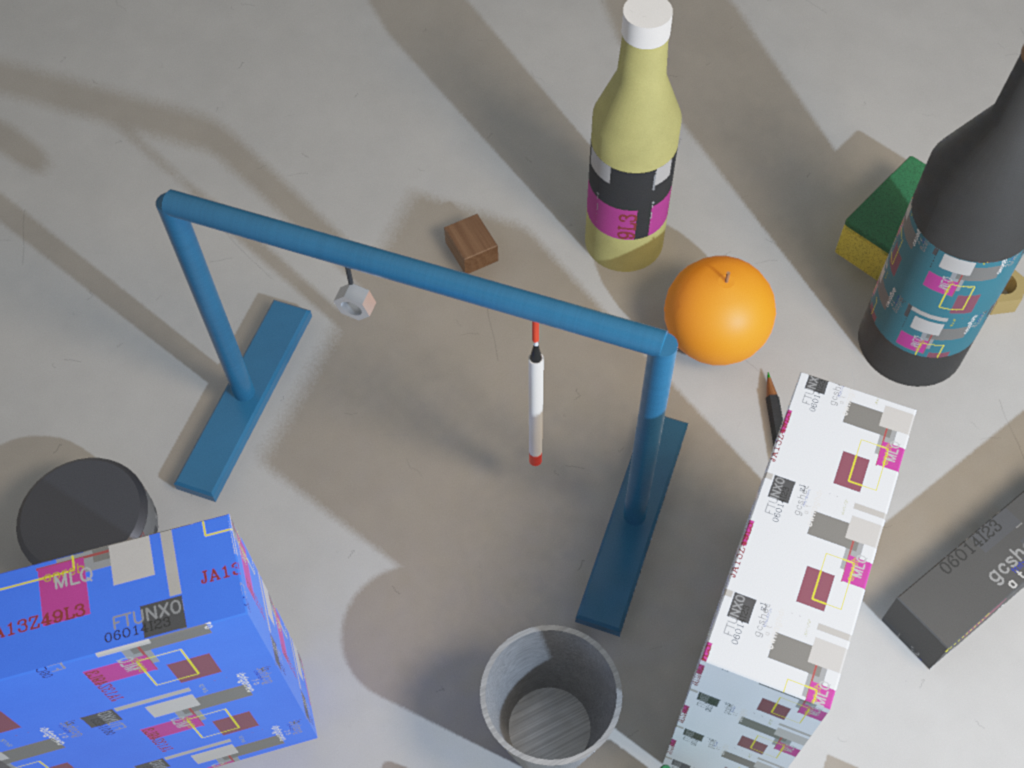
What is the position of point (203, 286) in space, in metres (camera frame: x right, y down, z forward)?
(-0.187, -0.059, 0.763)

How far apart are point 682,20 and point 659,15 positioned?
1.103ft

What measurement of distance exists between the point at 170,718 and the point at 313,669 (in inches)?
5.39

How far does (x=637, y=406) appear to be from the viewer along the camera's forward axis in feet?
2.920

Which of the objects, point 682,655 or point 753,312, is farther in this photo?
point 753,312

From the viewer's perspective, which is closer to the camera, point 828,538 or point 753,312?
point 828,538

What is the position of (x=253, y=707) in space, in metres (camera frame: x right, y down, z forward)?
(-0.143, 0.179, 0.695)

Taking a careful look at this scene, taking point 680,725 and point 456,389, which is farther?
point 456,389

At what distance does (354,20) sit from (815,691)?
28.94 inches

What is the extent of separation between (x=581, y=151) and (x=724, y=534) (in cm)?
34.4

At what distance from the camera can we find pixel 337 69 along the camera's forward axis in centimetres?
105.8

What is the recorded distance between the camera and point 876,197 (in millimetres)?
930

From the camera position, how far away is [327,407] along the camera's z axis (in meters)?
0.893

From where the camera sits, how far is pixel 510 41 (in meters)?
1.072

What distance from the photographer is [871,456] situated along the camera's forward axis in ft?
2.108

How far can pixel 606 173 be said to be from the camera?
0.861 meters

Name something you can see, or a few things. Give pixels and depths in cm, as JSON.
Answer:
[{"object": "block", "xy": [471, 244], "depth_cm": 93.9}, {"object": "pen", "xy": [535, 405], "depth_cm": 74.5}]

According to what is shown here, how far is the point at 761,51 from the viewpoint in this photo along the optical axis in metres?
1.062
